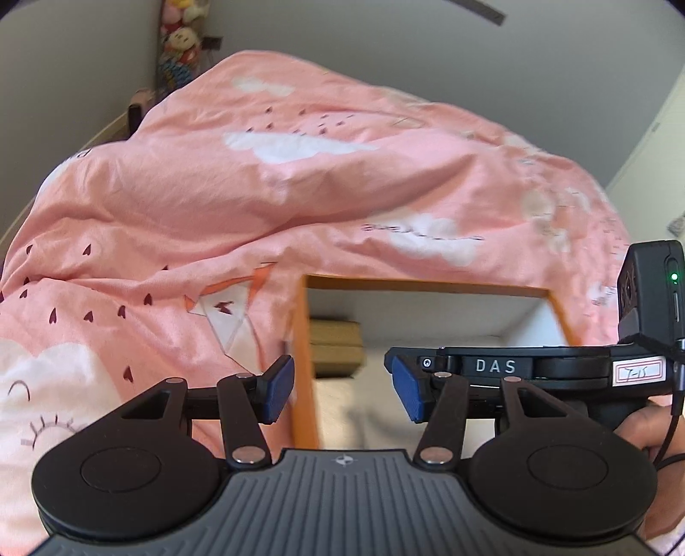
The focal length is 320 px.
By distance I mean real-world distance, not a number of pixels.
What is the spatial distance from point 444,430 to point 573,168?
1.411 metres

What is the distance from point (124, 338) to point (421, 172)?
417 millimetres

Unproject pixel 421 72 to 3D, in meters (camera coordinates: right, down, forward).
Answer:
(0.446, -1.234, 1.505)

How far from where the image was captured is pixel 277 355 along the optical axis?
304 millimetres

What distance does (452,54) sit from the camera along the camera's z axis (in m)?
1.389

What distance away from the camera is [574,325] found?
44.5cm

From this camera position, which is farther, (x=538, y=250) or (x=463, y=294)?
(x=538, y=250)

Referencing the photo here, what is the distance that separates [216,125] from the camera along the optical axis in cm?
48.4

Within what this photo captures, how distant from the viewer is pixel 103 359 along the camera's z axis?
19.2cm

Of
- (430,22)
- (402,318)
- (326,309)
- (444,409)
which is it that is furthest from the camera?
(430,22)

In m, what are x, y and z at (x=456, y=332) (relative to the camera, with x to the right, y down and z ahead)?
(0.138, 0.058, 0.375)

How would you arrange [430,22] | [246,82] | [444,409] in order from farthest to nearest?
[430,22] > [246,82] > [444,409]

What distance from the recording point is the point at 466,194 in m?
0.454

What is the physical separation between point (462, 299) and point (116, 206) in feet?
1.283

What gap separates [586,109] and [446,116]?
63.75 inches

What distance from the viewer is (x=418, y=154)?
1.470ft

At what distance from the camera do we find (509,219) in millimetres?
488

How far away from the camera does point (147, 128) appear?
42.4 centimetres

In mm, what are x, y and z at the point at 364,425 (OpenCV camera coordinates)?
(19, 139, 295)

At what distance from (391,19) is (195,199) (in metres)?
1.706

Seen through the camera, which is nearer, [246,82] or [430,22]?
[246,82]

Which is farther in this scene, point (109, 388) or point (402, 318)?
point (402, 318)

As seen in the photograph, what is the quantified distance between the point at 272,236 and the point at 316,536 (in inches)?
14.06
